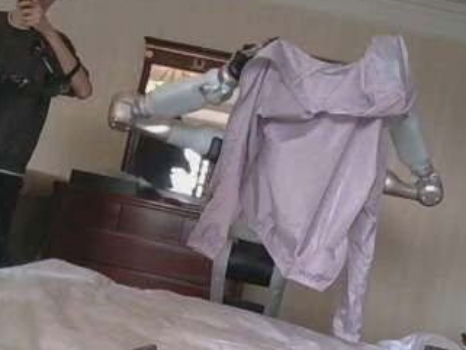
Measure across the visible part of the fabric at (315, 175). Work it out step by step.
Physical size ≈ 42.2 cm
Edges: (221, 154), (380, 190)
Size in the image = √((380 − 221)² + (190 − 154)²) = 163 px
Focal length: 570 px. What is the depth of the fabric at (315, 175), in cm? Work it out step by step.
Depth = focal length × physical size / size in the image = 570 × 42.2 / 163 = 147.6 cm
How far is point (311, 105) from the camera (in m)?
1.47
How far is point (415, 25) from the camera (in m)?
3.67
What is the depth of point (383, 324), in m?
3.67
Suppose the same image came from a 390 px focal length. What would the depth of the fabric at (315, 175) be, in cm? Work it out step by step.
Depth = focal length × physical size / size in the image = 390 × 42.2 / 163 = 101.0 cm
